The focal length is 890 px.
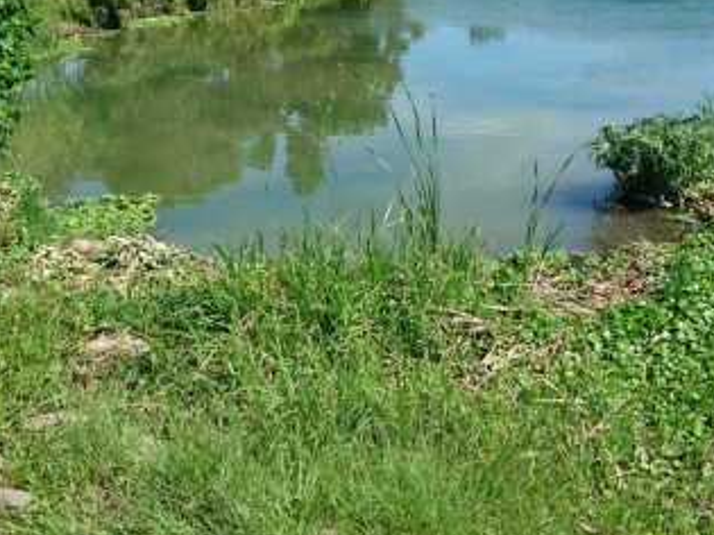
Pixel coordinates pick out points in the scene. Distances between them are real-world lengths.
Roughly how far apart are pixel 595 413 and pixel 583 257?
9.23 ft

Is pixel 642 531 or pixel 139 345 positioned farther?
pixel 139 345

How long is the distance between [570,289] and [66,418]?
308 cm

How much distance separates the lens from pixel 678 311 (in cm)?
469

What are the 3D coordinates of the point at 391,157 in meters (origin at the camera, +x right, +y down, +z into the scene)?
(0.38, -1.23, 9.84)

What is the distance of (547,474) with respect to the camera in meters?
3.14

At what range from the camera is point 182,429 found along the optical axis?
3.34m

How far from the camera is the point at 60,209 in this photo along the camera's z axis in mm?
7665

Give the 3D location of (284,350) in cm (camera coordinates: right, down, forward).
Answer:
(-33, 37, 409)

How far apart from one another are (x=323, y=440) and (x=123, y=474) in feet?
2.35

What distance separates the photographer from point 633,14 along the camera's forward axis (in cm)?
2509

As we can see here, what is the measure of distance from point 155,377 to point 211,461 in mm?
1023

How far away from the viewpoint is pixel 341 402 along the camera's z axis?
3.52 m

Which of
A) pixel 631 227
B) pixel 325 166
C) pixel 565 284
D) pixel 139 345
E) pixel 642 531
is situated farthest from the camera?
pixel 325 166

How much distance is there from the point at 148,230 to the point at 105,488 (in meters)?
4.60

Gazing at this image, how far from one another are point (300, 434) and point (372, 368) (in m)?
0.50

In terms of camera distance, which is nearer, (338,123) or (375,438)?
(375,438)

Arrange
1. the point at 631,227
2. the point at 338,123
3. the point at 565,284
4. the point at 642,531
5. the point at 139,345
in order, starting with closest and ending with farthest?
the point at 642,531
the point at 139,345
the point at 565,284
the point at 631,227
the point at 338,123

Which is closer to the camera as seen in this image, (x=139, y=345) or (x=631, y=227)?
(x=139, y=345)

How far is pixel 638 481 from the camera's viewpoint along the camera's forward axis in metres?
3.29

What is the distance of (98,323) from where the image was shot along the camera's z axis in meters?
4.48

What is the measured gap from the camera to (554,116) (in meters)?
11.9

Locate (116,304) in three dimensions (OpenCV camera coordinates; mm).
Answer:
(-1236, 185, 4623)
